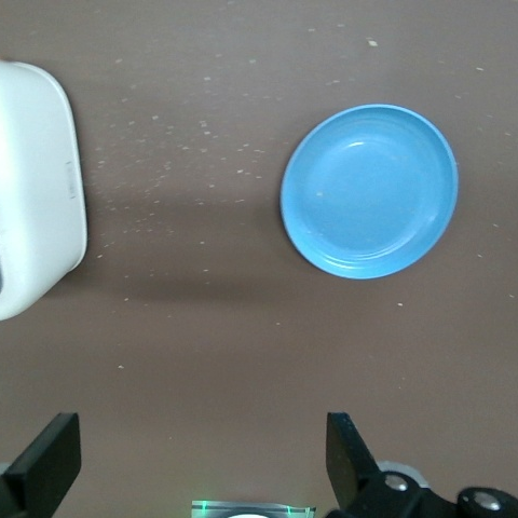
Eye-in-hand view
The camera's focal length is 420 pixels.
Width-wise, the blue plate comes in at 197 mm.
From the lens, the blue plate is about 485 mm away.
